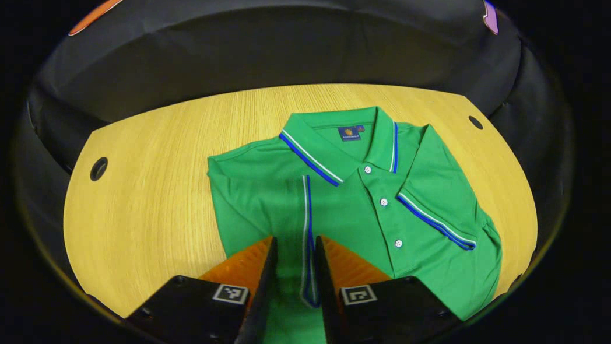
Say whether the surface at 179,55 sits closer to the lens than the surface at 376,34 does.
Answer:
Yes.
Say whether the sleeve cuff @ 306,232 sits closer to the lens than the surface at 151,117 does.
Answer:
Yes.
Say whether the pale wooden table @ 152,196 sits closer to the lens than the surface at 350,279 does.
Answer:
No.
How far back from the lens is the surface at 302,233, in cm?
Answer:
~17 cm.
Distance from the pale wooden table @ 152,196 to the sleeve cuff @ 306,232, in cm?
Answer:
~20 cm.
